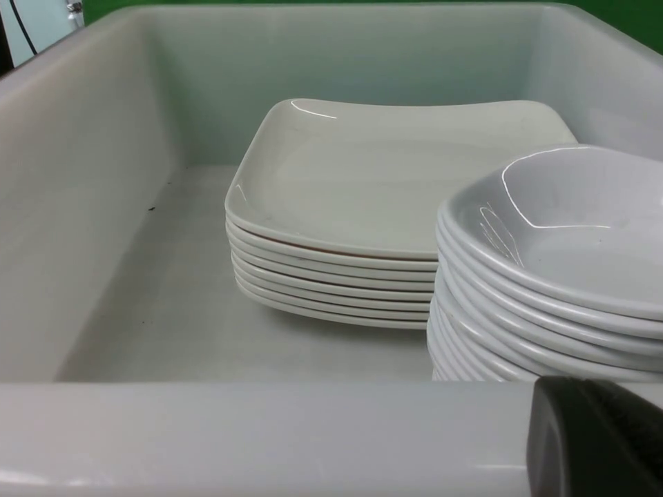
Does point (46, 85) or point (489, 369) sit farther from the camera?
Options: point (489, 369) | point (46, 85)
point (46, 85)
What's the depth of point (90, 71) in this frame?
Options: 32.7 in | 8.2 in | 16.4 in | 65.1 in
16.4 in
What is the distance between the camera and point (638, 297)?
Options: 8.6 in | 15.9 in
8.6 in
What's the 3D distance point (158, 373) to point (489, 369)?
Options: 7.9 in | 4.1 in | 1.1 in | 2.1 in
7.9 in
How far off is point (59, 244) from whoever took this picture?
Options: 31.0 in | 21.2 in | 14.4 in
14.4 in
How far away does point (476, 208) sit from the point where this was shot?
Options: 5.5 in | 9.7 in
9.7 in
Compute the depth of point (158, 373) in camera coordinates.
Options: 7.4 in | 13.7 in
13.7 in
